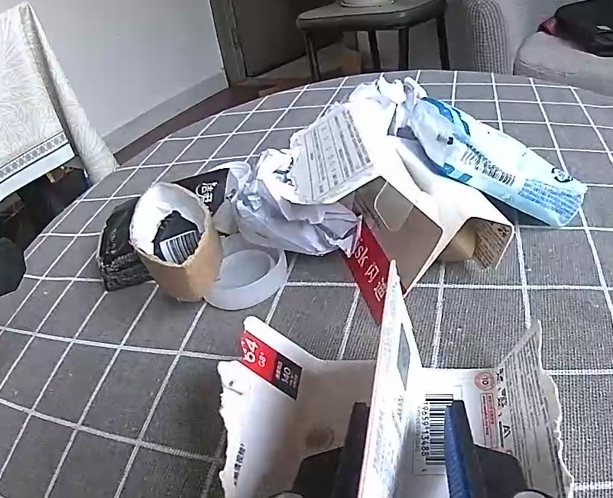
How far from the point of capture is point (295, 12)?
2584 mm

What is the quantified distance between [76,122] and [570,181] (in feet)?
2.466

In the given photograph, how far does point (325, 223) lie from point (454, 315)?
0.188 ft

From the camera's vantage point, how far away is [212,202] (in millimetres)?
224

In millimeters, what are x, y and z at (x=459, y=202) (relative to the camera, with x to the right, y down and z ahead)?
(52, -17, 155)

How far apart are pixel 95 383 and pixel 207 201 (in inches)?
3.90

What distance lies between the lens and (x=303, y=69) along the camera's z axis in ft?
8.156

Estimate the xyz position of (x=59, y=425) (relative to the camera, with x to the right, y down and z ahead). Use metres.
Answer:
(-0.103, 0.066, 0.161)

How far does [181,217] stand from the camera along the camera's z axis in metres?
0.211

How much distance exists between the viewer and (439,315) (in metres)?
0.163

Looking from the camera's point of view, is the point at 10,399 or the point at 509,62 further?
the point at 509,62

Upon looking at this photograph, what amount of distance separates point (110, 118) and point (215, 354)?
85.25 inches

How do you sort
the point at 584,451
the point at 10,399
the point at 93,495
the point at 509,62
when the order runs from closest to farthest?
the point at 584,451 → the point at 93,495 → the point at 10,399 → the point at 509,62

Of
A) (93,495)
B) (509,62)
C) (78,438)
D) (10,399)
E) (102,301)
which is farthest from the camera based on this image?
(509,62)

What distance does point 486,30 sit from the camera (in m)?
0.860

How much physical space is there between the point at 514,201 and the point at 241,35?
2549 millimetres

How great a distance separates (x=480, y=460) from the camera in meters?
0.084

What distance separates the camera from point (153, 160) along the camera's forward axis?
0.348 metres

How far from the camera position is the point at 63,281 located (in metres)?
0.244

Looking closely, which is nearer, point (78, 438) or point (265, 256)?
point (78, 438)

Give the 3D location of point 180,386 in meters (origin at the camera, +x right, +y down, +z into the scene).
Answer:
(-0.048, 0.049, 0.164)

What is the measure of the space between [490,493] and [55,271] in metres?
0.262

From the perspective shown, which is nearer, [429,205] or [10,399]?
[429,205]
